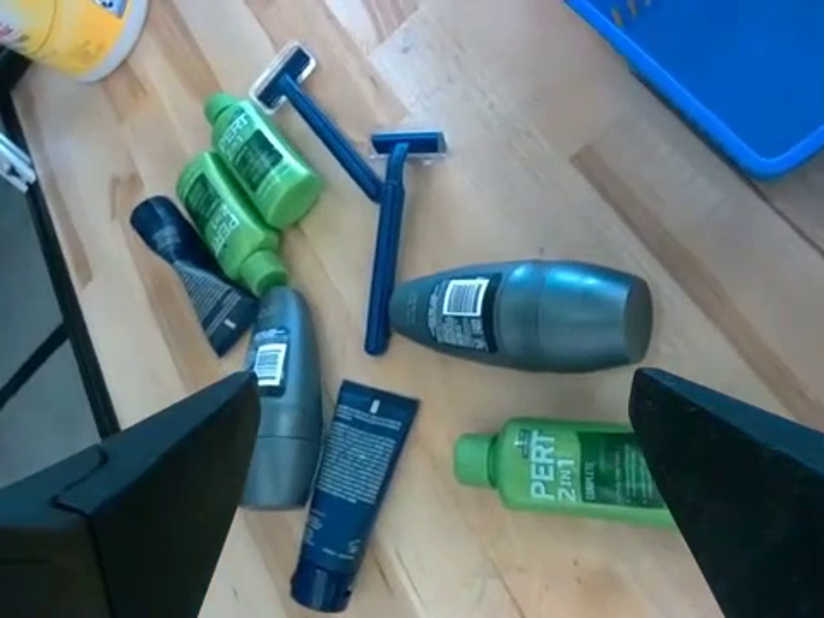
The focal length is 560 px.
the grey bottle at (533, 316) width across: 1.6 inches.
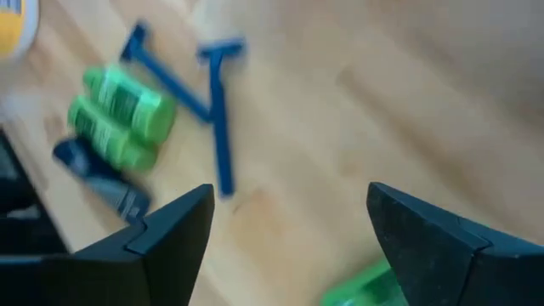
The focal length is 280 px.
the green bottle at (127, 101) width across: 1.5 inches.
